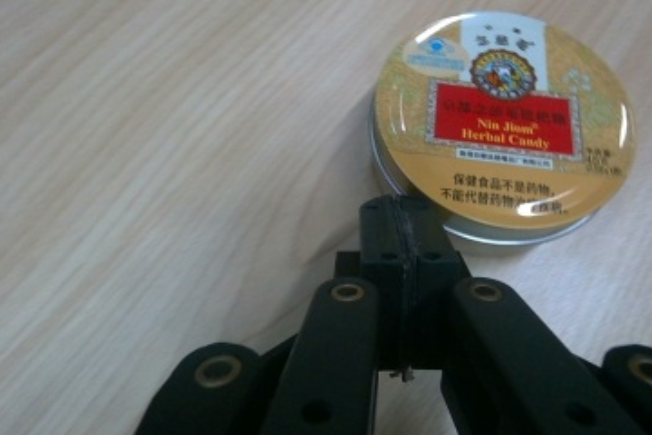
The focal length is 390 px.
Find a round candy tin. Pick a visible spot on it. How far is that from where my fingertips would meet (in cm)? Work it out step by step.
Where the fingertips would meet: at (392, 240), depth ≈ 11.2 cm
Round candy tin: at (502, 125), depth ≈ 10.3 cm
Forward = object depth − fingertip depth = 10.3 − 11.2 = -0.9 cm
Right of the fingertips ≈ 2.8 cm
Down from the fingertips ≈ -3.1 cm
Total distance = √(forward² + right² + down²) = √((-0.9)² + 2.8² + (-3.1)²) = 4.3 cm
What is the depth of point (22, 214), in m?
0.12
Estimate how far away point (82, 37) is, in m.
0.14
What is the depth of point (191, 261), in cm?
11.4
